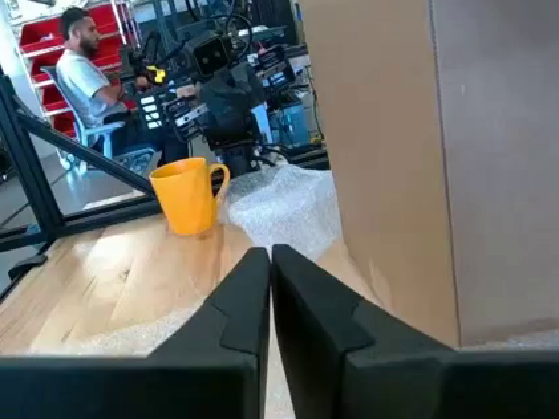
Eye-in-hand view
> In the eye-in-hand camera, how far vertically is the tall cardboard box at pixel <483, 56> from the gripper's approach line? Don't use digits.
Five centimetres up.
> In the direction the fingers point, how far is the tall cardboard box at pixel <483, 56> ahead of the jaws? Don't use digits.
Nine centimetres.
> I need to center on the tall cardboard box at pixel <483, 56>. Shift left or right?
Right.
